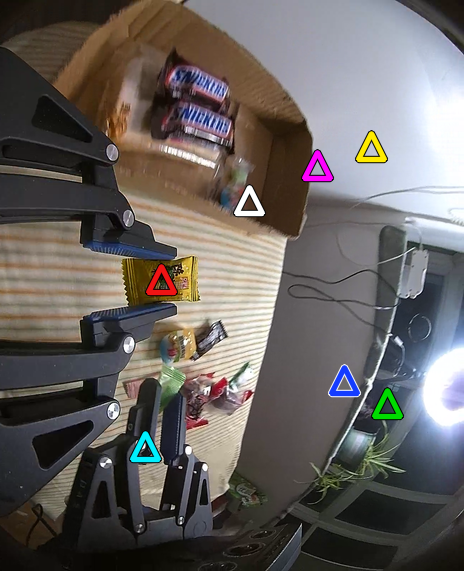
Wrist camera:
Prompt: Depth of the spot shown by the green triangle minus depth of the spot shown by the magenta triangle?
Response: 524 millimetres

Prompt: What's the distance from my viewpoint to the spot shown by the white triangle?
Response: 252 millimetres

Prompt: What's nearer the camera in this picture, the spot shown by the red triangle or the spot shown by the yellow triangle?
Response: the spot shown by the red triangle

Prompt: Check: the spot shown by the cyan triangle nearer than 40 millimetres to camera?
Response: no

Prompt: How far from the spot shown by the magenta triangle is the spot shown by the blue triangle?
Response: 555 millimetres

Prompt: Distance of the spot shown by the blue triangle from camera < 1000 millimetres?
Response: yes

